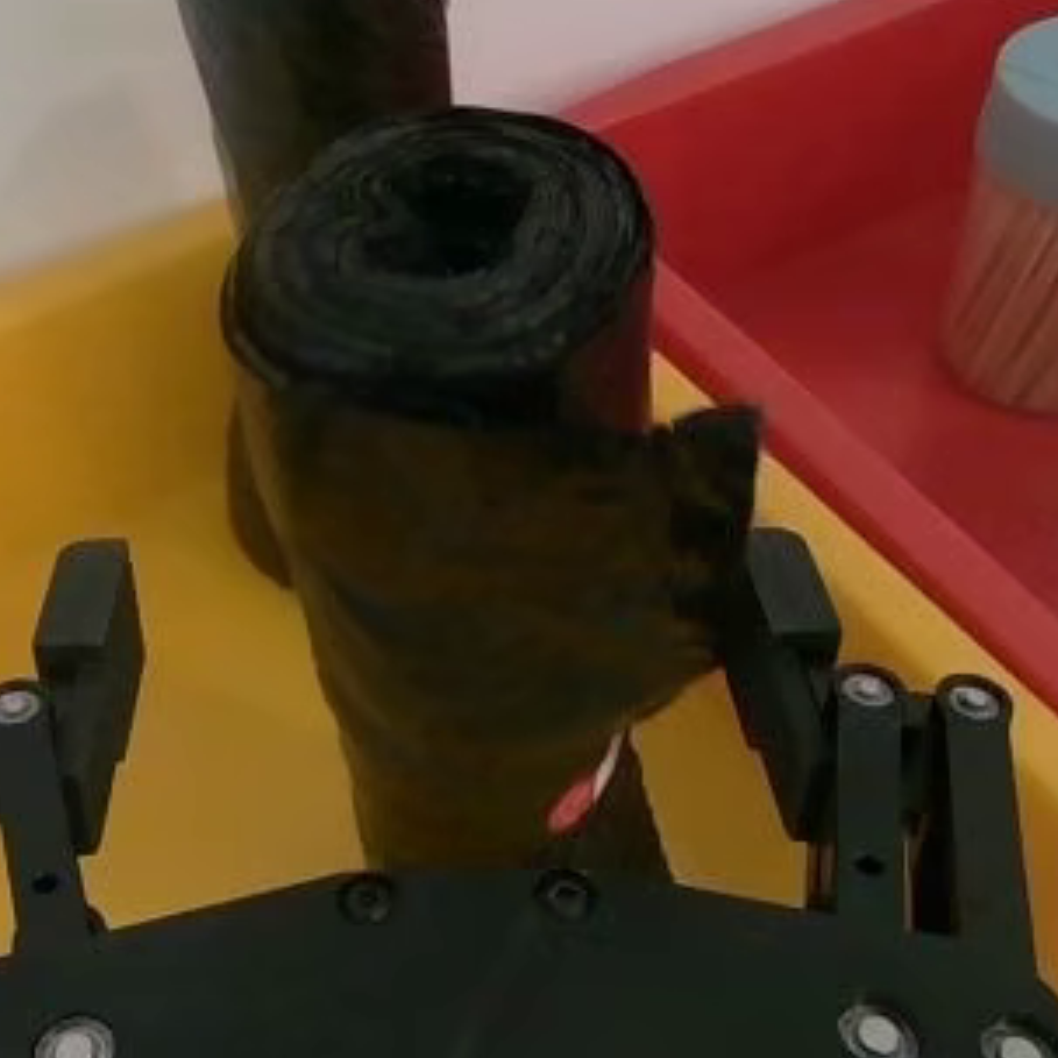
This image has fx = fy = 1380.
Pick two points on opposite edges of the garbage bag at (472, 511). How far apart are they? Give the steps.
Actual size: about 5.3 cm
Edge pixels: (292, 565), (755, 429)
Size in the image = sqrt((755 - 292)^2 + (565 - 429)^2) = 483 px
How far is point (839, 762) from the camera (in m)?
0.143
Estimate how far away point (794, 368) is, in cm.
35.7
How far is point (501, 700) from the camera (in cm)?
16.0
